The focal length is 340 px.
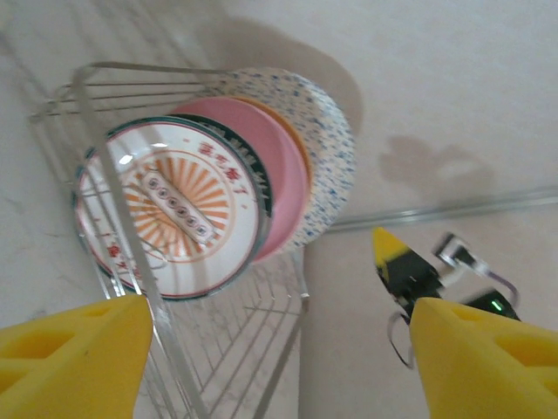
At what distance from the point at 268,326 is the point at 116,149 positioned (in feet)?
1.65

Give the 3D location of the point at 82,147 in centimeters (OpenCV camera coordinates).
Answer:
(-20.7, -6.4, 35.9)

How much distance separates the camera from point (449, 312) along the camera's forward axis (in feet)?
0.26

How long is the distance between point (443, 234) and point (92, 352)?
0.93m

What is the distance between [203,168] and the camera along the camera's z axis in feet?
1.04

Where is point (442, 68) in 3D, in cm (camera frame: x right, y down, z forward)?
(25.8, -21.8, 52.9)

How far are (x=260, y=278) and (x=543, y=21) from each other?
1.971 ft

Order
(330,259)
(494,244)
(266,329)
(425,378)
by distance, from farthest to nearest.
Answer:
(330,259), (494,244), (266,329), (425,378)

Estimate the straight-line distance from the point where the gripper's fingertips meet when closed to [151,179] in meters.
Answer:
0.26

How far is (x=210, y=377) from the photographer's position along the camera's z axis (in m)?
0.48

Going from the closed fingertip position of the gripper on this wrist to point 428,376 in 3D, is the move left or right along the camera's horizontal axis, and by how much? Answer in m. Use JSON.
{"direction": "right", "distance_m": 0.037}

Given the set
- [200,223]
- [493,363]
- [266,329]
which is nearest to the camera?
[493,363]

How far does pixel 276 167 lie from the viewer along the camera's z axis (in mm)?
379

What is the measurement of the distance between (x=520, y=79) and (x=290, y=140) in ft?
1.40

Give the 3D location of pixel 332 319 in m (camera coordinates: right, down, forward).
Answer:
(0.142, 0.289, 0.882)

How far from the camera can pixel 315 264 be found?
0.98 m

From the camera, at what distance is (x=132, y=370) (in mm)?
85

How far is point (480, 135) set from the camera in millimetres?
650

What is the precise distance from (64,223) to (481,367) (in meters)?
0.36

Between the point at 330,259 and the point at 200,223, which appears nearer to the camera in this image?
the point at 200,223

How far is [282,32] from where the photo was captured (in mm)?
503

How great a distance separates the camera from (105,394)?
7.3 cm

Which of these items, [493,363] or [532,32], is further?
[532,32]

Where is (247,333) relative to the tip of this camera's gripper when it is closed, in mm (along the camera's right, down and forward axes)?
(-56, 196, 516)

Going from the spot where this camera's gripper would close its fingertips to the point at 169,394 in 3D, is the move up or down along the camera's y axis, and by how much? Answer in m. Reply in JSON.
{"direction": "down", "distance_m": 0.200}

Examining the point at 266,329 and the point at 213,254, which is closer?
the point at 213,254

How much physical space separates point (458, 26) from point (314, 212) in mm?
327
